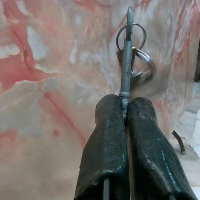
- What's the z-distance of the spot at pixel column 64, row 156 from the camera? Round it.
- ~26 cm
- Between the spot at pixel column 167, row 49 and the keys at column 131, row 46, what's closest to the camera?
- the keys at column 131, row 46
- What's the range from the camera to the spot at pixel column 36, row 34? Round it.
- ~18 cm
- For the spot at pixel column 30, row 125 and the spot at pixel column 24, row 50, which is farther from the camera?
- the spot at pixel column 30, row 125
